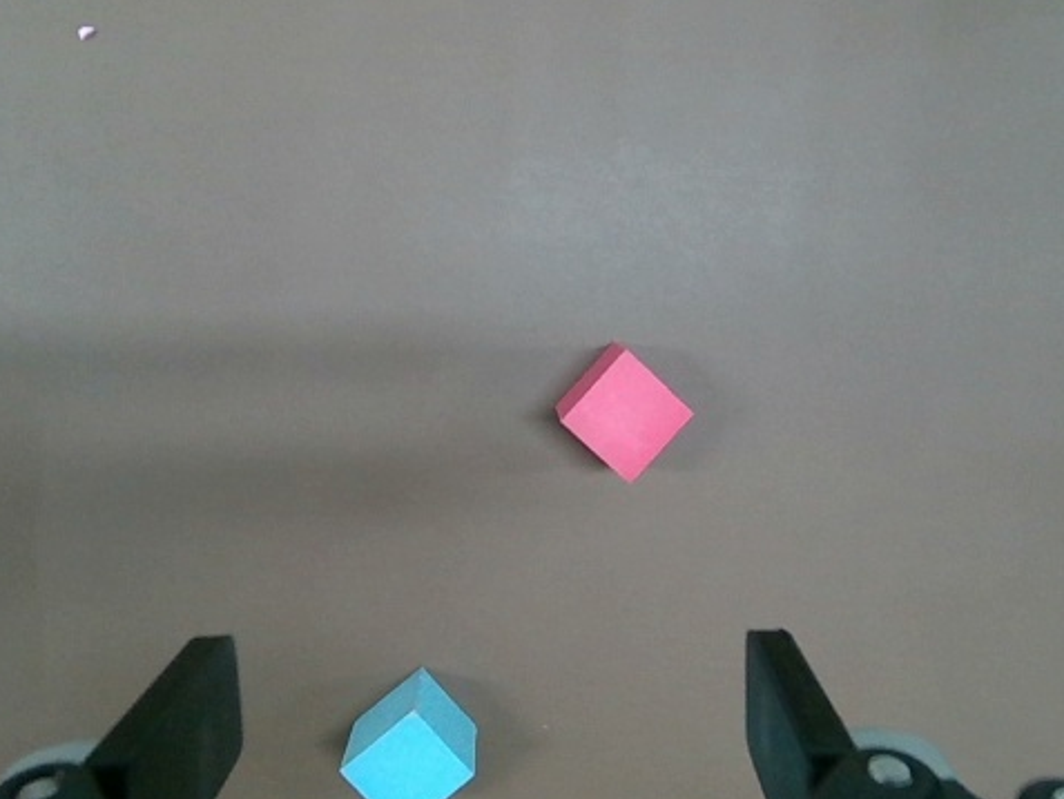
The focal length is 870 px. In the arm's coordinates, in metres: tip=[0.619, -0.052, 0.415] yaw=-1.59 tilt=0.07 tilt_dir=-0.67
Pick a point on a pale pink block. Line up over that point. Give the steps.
Pale pink block: pixel (623, 414)
Spot straight below the gripper: (503, 382)
Gap right in the picture ≈ 0.073 m
Gap up in the picture ≈ -0.014 m
Picture right, in the arm's axes = (cos(yaw), sin(yaw)) = (cos(-1.59), sin(-1.59)) = (-0.019, -1.000)
Picture up, in the arm's axes = (-sin(yaw), cos(yaw)) = (1.000, -0.019)
Move = gap right · picture right + gap up · picture up = 0.073 · (-0.019, -1.000) + (-0.014) · (1.000, -0.019) = (-0.015, -0.073) m
New position = tip + move = (0.619, -0.052) + (-0.015, -0.073) = (0.604, -0.125) m
Length of the move = √((-0.015)² + (-0.073)²) = 0.075 m
Already lined up (within 0.02 m)? 0.075 ≥ 0.02, so no
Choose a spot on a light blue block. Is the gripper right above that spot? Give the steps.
Light blue block: pixel (409, 759)
Spot straight below the gripper: (503, 382)
Gap right in the picture ≈ -0.061 m
Gap up in the picture ≈ -0.229 m
Picture right, in the arm's axes = (cos(yaw), sin(yaw)) = (cos(-1.59), sin(-1.59)) = (-0.019, -1.000)
Picture up, in the arm's axes = (-sin(yaw), cos(yaw)) = (1.000, -0.019)
Move = gap right · picture right + gap up · picture up = -0.061 · (-0.019, -1.000) + (-0.229) · (1.000, -0.019) = (-0.228, 0.065) m
New position = tip + move = (0.619, -0.052) + (-0.228, 0.065) = (0.391, 0.013) m
Length of the move = √((-0.228)² + 0.065²) = 0.237 m
Lined up (within 0.02 m)? 0.237 ≥ 0.02, so no
